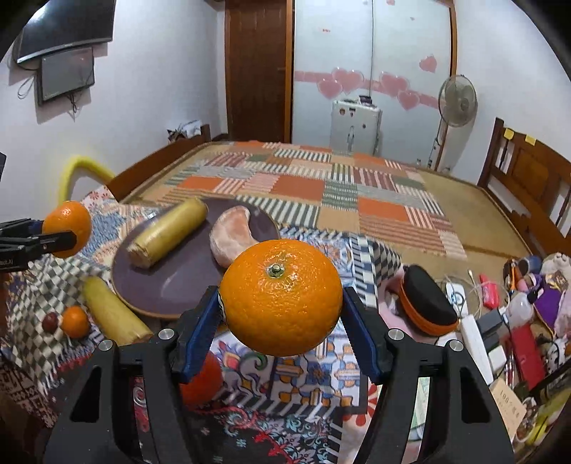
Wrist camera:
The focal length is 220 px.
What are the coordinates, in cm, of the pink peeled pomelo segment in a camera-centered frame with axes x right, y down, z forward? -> (-4.9, -0.1, 22.2)
